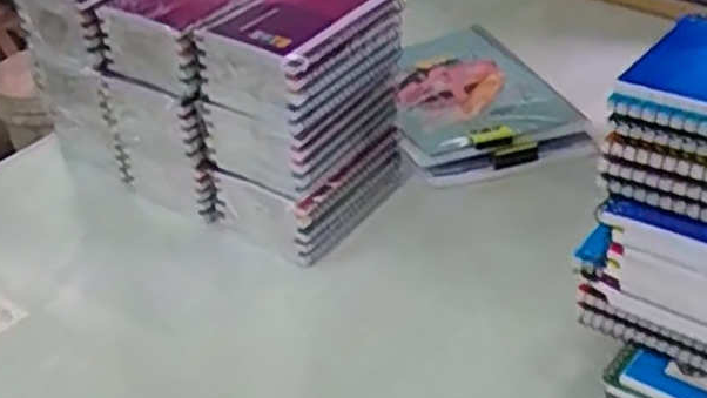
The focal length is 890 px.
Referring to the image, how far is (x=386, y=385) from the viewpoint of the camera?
21.64 inches

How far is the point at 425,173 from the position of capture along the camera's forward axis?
0.747 metres

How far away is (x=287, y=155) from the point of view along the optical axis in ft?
2.071

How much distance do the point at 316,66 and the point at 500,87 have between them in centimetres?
30.0

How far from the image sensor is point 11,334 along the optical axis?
0.639m

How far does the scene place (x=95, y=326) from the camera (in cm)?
65.0

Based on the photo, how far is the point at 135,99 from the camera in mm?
698

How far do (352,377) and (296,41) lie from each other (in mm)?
224

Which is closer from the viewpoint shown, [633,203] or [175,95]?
[633,203]

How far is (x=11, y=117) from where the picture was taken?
7.583 ft

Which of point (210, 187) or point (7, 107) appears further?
point (7, 107)

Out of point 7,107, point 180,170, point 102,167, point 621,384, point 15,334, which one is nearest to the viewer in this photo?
point 621,384

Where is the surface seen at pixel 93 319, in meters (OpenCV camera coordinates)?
(-0.193, 0.090, 0.653)

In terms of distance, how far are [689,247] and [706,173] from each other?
39mm

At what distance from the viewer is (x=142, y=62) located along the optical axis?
0.669 metres

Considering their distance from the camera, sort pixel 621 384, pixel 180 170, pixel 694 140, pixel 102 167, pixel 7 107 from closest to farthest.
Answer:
pixel 694 140, pixel 621 384, pixel 180 170, pixel 102 167, pixel 7 107

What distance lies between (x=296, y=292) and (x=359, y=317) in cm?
6.6

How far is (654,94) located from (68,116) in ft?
1.768

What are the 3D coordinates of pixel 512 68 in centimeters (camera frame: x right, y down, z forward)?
(15.7, -12.9, 88.5)

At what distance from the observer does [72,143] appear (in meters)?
0.794

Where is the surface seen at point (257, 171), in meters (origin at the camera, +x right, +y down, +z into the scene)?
(-0.071, -0.020, 0.660)

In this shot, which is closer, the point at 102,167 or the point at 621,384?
the point at 621,384

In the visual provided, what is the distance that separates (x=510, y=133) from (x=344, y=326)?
263mm
